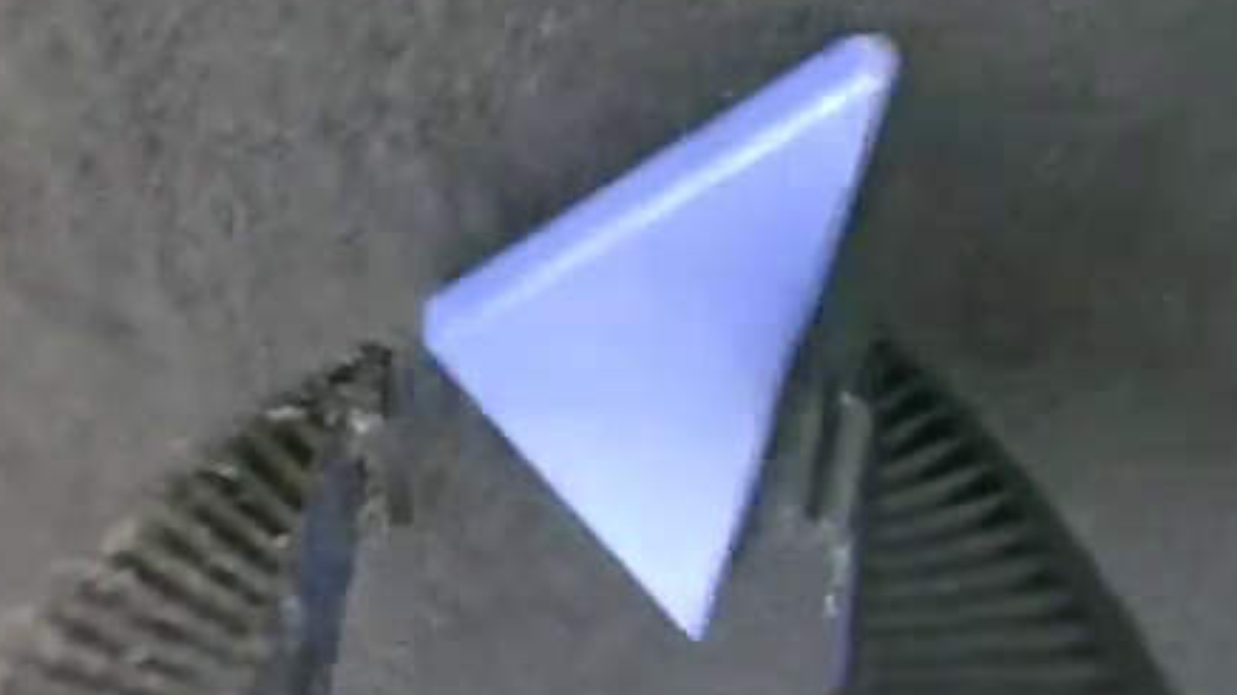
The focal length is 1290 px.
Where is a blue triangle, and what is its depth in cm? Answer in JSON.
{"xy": [662, 302], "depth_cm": 11.7}
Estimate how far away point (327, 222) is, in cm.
12.3
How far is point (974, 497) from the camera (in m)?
0.102
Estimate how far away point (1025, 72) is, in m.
0.113
